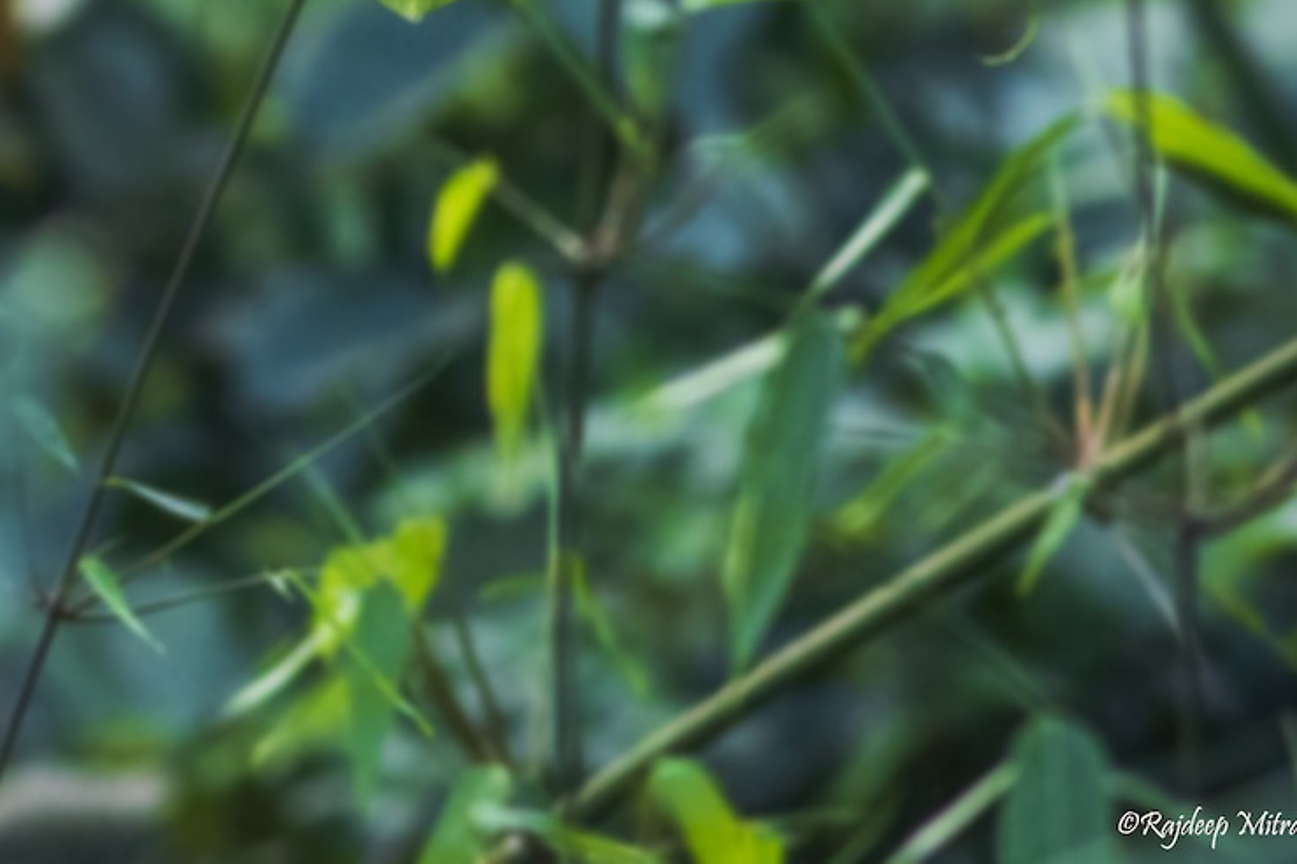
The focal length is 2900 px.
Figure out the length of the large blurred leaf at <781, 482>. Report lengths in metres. Looks like 0.236 m.
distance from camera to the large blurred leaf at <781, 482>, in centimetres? Its depth is about 188.0 cm.
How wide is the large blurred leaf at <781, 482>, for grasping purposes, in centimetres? Maybe 4.8 cm.
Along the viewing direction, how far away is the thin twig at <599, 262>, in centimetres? That's 208.2 cm.
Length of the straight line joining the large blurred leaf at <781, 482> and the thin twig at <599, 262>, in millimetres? About 263 mm.
